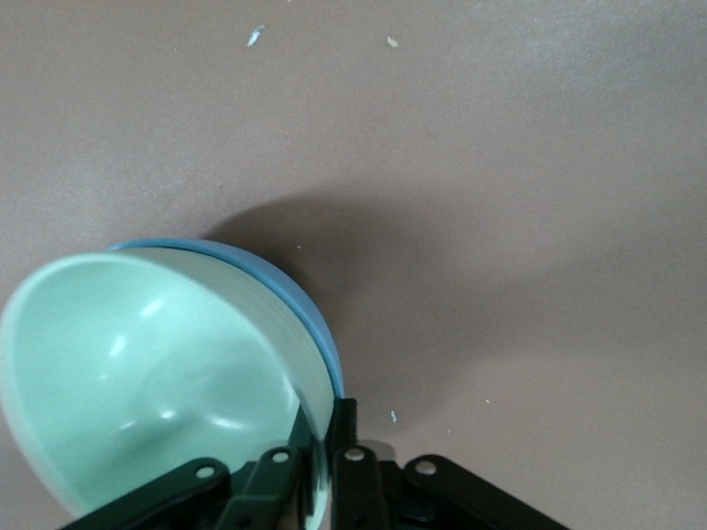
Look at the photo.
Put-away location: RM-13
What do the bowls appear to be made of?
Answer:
Smooth, shiny plastic
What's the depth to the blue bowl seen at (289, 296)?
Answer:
151 millimetres.
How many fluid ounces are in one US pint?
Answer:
16 fluid ounces
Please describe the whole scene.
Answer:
A black gripper at the bottom of the view has its jaws at the rim of a pale mint-green bowl, with a blue bowl right behind it. The surface around them is a plain greyish brown with a soft shadow and a few tiny pale flecks.
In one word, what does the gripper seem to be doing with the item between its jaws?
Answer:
Grasping
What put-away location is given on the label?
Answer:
The put-away location is RM-13.
